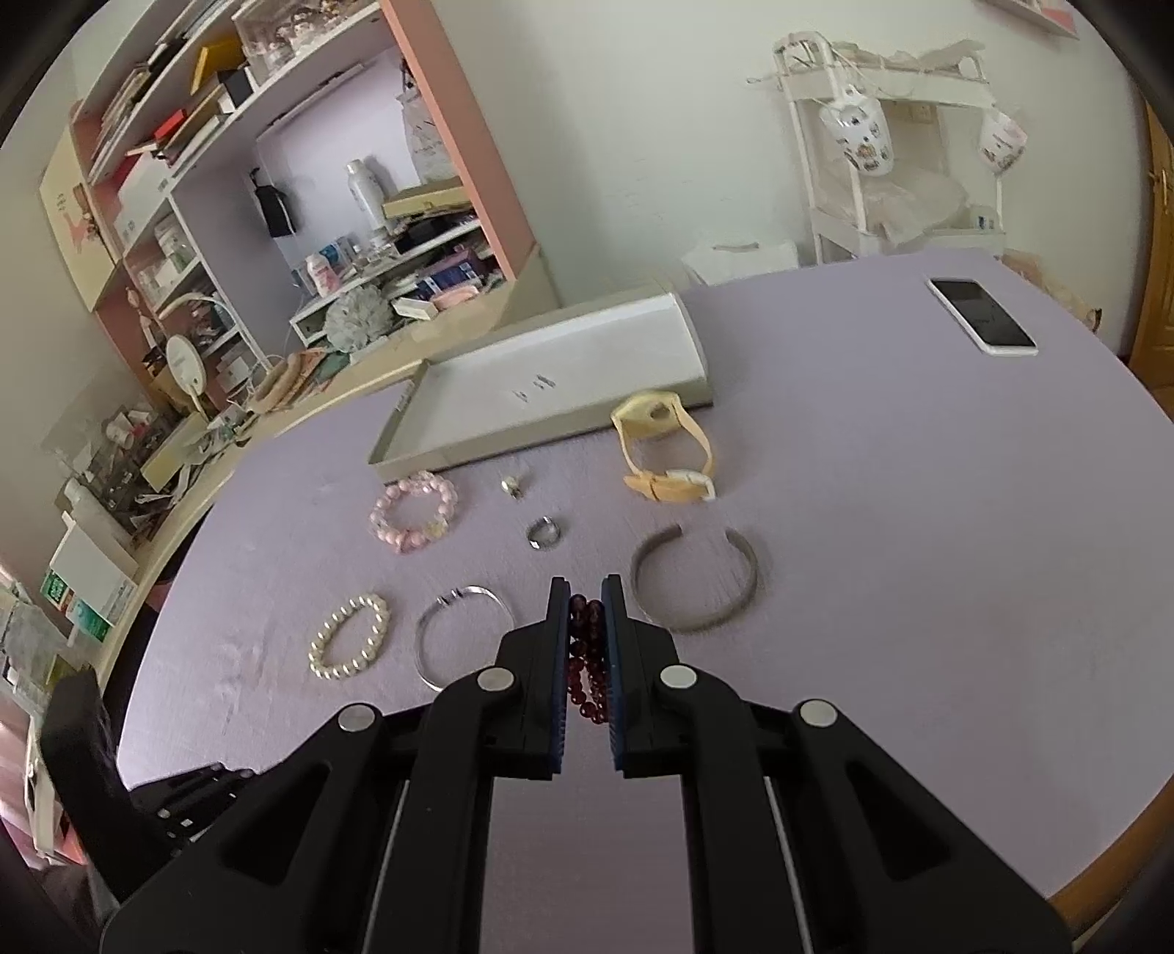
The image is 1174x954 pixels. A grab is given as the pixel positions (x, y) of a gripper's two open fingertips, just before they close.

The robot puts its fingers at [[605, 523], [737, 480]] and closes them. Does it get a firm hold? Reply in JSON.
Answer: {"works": false, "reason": "slips"}

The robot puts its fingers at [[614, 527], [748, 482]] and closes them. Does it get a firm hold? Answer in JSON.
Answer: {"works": false, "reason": "slips"}

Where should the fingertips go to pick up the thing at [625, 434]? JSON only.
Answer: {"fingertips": [[609, 474], [723, 443]]}

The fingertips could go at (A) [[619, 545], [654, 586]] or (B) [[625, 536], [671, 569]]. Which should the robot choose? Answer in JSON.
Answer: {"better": "B", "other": "slips"}

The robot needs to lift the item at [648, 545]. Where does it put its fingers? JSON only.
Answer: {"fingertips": [[630, 538], [666, 567]]}

